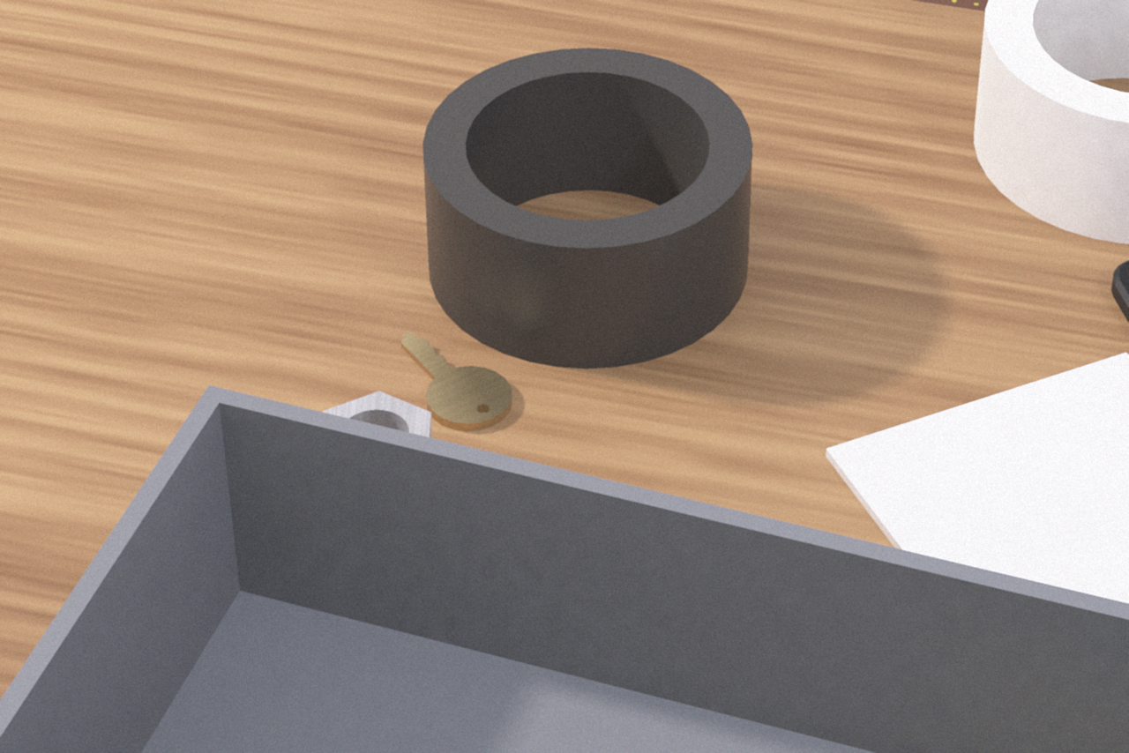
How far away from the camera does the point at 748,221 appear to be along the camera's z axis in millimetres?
991

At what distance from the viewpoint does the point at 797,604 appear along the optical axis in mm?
827

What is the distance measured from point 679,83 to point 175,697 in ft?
0.882

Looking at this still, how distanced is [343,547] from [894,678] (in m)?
0.157

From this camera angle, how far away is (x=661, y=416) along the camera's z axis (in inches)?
37.79

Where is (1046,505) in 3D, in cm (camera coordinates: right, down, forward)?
(14.1, 3.8, 92.4)

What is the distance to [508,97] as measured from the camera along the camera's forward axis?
1007 millimetres

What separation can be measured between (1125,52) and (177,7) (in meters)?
0.333

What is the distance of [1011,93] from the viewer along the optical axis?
1.014 metres

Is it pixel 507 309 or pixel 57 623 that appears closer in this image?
pixel 57 623

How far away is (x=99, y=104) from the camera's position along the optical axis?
108.2 centimetres

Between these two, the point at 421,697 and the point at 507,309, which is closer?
the point at 421,697

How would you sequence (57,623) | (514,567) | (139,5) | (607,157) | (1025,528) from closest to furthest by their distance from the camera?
1. (57,623)
2. (514,567)
3. (1025,528)
4. (607,157)
5. (139,5)

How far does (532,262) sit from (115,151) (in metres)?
0.183

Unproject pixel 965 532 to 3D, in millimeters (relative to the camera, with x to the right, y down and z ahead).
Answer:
(116, 45, 916)

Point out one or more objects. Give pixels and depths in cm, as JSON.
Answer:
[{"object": "key", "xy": [459, 390], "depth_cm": 96.5}, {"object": "tile", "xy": [1011, 480], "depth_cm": 93.2}]

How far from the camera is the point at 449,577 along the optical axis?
0.867m

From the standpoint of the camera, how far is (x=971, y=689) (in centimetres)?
82.5
